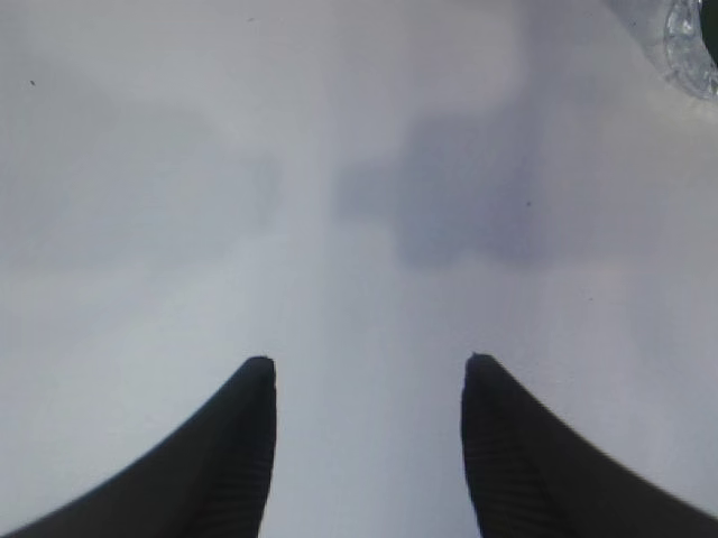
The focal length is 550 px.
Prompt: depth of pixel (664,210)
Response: 24.2 cm

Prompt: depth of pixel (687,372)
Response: 24.7 cm

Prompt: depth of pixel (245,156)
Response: 22.9 cm

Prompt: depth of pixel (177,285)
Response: 23.0 cm

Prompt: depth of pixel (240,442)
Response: 8.9 cm

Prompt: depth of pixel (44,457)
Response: 23.0 cm

